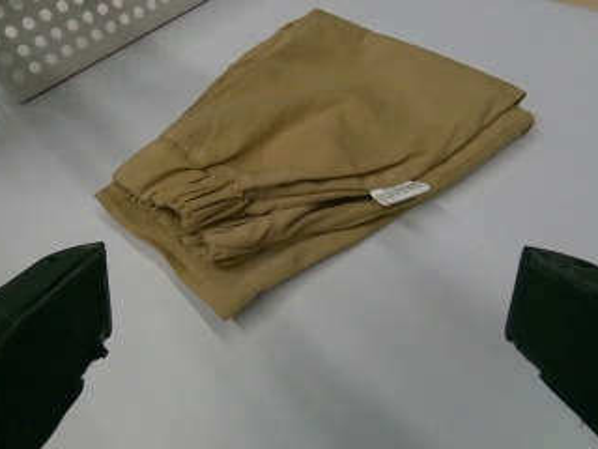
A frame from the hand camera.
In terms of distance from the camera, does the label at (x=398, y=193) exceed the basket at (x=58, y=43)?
No
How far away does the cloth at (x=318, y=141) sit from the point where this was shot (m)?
0.238m
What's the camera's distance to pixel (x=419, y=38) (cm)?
32.8cm
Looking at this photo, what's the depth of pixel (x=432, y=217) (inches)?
9.0in
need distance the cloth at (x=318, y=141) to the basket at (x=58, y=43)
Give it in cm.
25.4cm
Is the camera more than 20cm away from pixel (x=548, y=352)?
No
